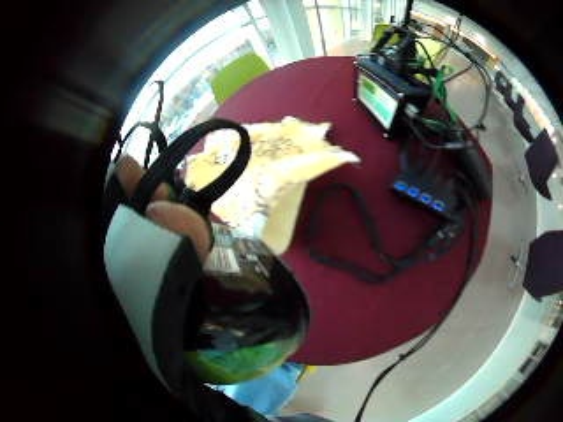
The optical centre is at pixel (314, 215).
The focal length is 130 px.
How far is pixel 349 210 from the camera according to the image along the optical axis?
0.657ft

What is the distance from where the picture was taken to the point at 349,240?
19.8 centimetres

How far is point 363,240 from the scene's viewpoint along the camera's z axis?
195 mm

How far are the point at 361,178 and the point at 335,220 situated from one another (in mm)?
83

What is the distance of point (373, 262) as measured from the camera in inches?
7.48

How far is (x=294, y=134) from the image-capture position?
186 millimetres

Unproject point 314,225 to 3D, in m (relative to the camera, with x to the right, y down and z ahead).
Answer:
(-0.001, 0.016, 0.205)

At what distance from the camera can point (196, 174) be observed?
0.550 feet

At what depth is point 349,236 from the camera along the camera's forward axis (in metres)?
0.198

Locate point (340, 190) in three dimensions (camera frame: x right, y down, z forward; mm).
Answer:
(40, -39, 205)

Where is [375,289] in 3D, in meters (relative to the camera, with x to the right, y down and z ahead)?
(0.098, 0.119, 0.185)

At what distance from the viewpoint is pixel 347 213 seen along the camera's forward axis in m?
0.200

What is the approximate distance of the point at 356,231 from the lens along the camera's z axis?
197 millimetres
